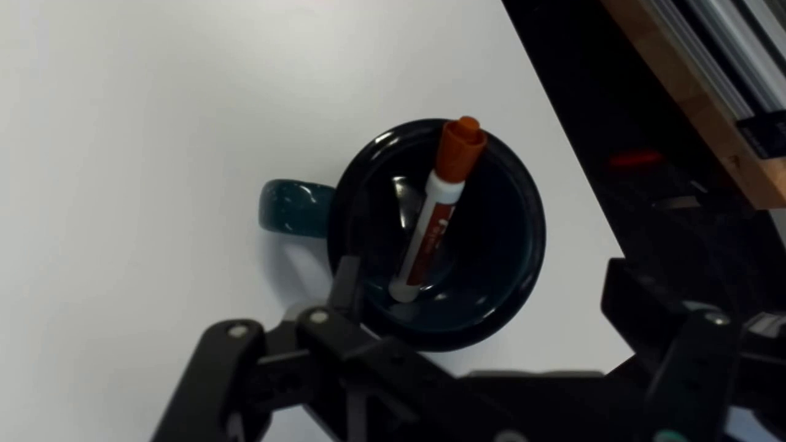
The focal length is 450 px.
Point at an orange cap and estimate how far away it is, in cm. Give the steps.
Position in the image: (462, 142)
Edges: (453, 182), (469, 116)
Size in pixels = √((469 − 453)² + (182 − 116)²) = 68 px
True size ≈ 3.0 cm
Distance = focal length × true size / size in pixels = 450 × 3.0 / 68 = 19.9 cm
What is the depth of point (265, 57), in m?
0.269
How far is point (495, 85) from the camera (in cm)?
30.2
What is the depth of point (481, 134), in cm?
19.1
